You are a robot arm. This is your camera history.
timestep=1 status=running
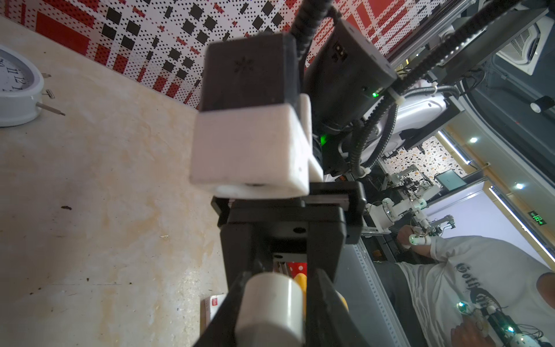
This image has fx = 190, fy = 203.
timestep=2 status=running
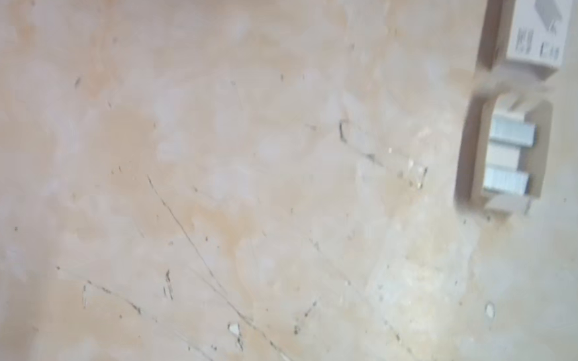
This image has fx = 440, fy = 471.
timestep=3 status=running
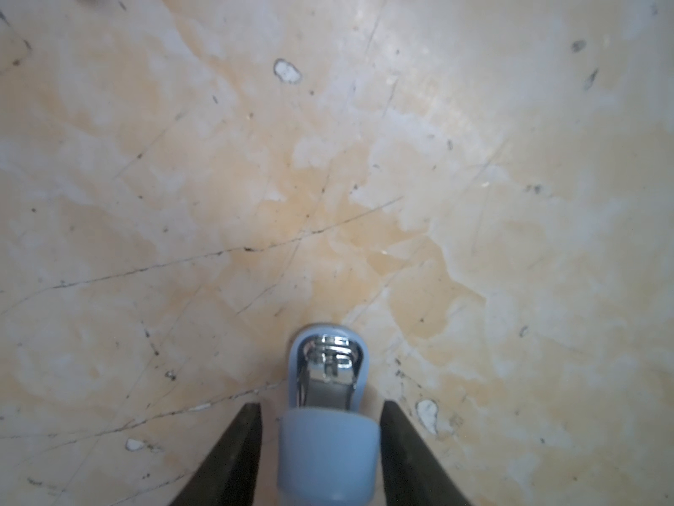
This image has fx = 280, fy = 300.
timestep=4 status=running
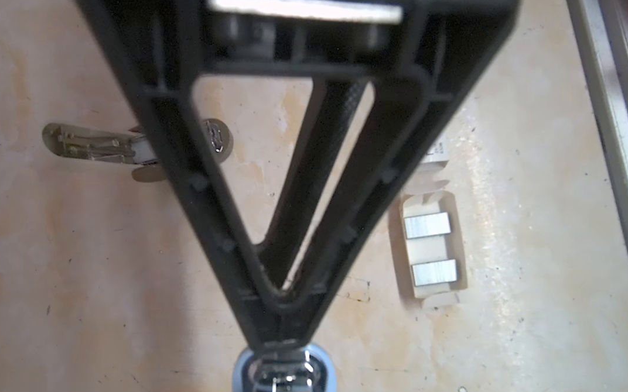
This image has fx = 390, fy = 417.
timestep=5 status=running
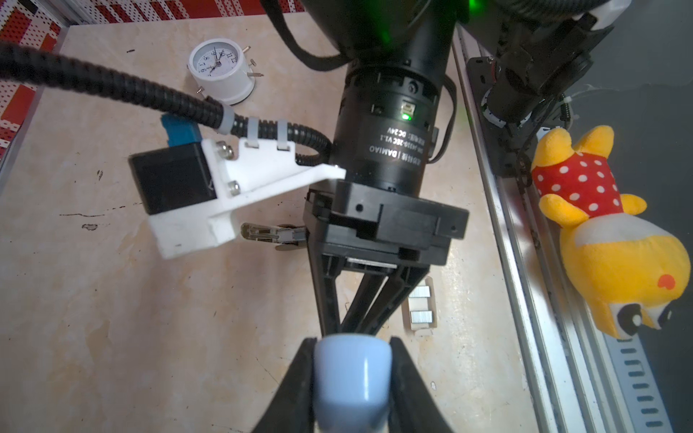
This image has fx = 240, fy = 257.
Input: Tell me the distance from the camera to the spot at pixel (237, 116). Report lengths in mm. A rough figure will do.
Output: ~123 mm.
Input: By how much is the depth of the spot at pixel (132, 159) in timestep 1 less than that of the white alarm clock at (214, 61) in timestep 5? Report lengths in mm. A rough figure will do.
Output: 54 mm.
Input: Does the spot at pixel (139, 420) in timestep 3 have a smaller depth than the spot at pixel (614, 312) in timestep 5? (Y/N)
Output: Y.
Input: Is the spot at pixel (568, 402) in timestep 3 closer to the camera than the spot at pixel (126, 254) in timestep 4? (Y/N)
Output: Y.
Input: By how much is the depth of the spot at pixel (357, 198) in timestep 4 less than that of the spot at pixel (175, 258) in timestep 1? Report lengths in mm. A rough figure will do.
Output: 207 mm.
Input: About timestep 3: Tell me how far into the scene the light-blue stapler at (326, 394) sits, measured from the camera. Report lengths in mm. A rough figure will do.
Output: ~92 mm.
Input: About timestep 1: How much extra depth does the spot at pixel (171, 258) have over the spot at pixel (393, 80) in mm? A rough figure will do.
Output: ~154 mm.
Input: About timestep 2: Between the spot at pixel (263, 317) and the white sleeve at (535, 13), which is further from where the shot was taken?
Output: The white sleeve at (535, 13).
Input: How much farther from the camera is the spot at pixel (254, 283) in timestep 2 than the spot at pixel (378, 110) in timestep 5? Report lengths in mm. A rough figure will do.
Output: 142 mm.
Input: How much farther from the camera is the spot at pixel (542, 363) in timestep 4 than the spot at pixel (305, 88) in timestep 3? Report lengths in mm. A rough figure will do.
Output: 152 mm.
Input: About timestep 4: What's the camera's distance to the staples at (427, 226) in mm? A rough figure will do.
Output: ~247 mm.
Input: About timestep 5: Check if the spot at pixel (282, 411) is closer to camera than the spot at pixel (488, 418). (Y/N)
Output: Y.
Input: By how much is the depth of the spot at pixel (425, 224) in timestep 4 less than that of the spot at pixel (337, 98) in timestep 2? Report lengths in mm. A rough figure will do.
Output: 46 mm.
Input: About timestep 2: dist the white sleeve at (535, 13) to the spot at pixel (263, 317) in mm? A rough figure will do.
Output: ~220 mm.
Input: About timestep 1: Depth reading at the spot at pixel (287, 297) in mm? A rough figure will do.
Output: ~64 mm.
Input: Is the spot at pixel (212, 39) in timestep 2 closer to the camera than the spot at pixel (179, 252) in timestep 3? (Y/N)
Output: N.
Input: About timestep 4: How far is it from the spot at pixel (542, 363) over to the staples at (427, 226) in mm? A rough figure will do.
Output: ~100 mm.
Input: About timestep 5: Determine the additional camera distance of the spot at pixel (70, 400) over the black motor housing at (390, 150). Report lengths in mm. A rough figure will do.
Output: ~159 mm.
